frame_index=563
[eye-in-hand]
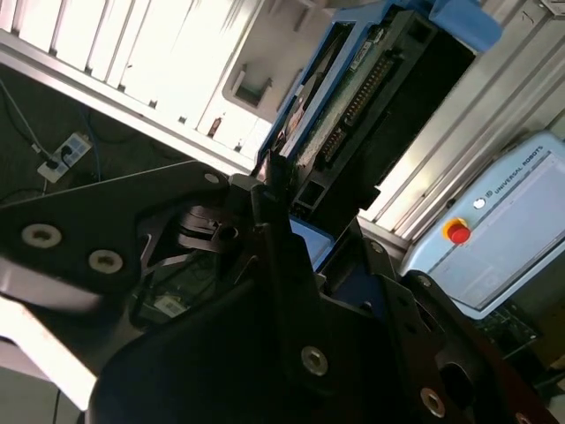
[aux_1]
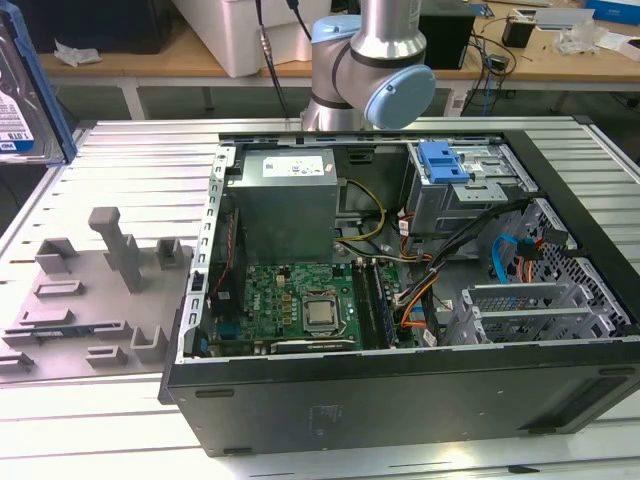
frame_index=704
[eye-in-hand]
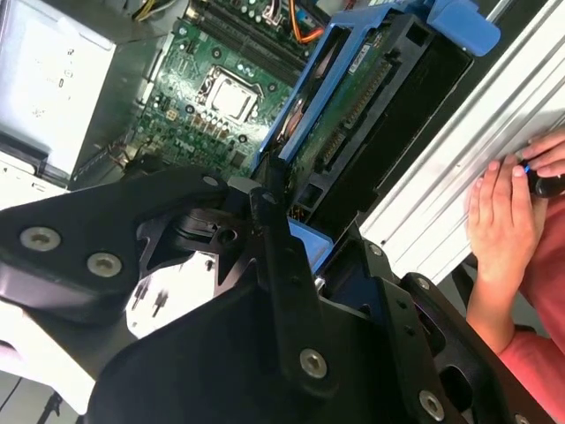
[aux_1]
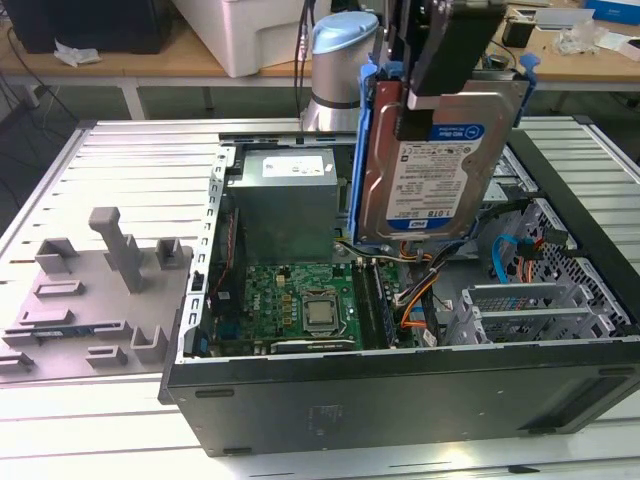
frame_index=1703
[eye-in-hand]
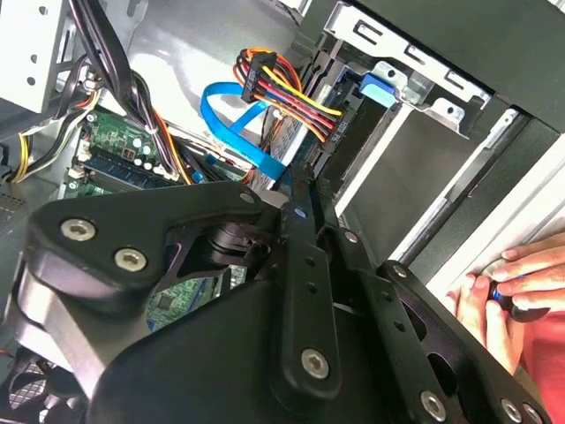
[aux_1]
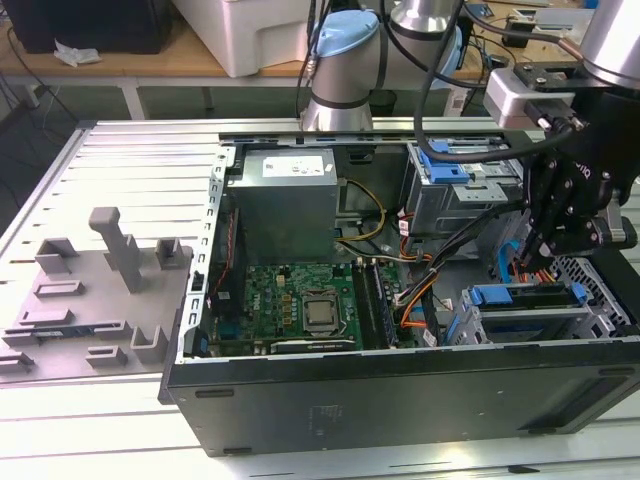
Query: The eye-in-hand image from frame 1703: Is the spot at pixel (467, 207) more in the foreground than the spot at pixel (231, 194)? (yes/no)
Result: No
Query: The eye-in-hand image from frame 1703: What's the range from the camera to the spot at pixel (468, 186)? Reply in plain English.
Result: The depth is 7.0 in.
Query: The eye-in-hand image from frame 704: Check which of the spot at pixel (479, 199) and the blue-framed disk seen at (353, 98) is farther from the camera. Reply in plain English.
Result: Farther: the spot at pixel (479, 199)
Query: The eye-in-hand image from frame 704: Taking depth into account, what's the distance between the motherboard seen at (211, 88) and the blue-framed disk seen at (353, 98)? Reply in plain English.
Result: 13.5 in
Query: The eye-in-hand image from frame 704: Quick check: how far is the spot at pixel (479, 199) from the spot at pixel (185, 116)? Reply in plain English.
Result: About 16.8 in, straight-line.
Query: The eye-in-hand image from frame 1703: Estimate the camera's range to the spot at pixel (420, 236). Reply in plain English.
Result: Maybe 7.6 in.
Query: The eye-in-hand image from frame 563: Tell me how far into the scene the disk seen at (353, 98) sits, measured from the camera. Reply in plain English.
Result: 4.6 in, roughly.
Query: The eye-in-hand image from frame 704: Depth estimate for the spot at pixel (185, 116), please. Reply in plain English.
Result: The depth is 17.4 in.
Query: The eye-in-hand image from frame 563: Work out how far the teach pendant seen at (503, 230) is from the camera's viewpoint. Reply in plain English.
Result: It's about 20.7 in away.
